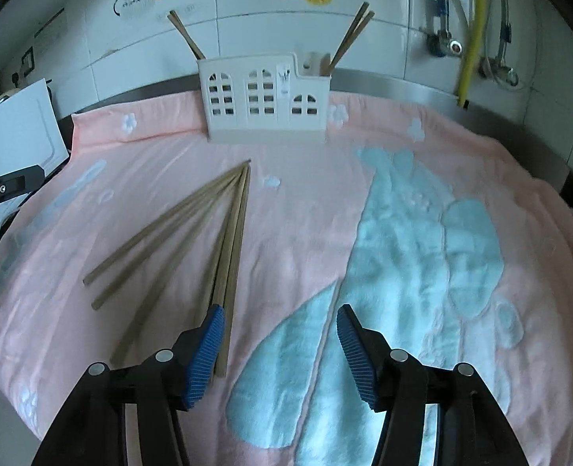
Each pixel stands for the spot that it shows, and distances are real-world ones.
[request] Distance, the spot at (227,267) to the spot at (218,323)?
[reply] 3.0 inches.
[request] Identify the one closer to the camera: the spot at (133,424) or the spot at (227,267).
[reply] The spot at (133,424).
[request] Please tell me the depth of the spot at (118,96) as seen from the camera.
[reply] 15.0 inches.
[request] Please report the distance between the lens and the spot at (221,437).
[reply] 3.7 inches.
[request] Ranking the spot at (418,323) and the spot at (145,156) by distance from the camera, which comes out farther?
[reply] The spot at (145,156).
[request] At what distance from the camera does the spot at (218,323) appear?
[reply] 4.1 inches.
